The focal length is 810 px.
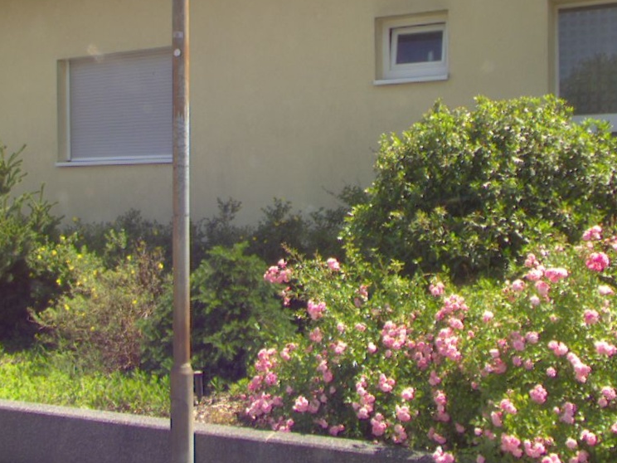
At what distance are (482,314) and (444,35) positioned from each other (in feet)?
14.5

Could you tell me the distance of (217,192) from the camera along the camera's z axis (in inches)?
337

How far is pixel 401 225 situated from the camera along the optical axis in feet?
15.5

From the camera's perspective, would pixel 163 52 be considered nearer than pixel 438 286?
No

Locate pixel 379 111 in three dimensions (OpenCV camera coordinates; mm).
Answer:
(645, -1097, 7843)

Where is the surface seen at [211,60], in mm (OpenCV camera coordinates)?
(-1020, -1724, 8472)

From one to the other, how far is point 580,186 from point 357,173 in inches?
136

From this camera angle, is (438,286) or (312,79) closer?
(438,286)

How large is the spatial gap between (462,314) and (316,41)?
15.6ft

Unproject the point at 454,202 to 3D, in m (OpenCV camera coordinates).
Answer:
(0.79, -0.17, 4.73)

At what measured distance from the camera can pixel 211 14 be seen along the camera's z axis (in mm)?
8472

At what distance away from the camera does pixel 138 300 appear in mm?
5536

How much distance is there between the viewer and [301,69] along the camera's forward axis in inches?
318

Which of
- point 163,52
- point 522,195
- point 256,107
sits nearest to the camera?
point 522,195

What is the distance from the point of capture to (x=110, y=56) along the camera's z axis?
9.20 m

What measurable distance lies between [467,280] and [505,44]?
3471 millimetres

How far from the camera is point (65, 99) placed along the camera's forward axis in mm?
9445

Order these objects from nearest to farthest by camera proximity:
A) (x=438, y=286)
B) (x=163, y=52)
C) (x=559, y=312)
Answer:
(x=559, y=312) → (x=438, y=286) → (x=163, y=52)

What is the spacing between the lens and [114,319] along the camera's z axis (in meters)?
5.50

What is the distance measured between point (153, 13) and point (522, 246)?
5.59 m

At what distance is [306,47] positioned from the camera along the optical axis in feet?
26.5

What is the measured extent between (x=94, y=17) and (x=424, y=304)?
6.31 metres

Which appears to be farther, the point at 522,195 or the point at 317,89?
the point at 317,89
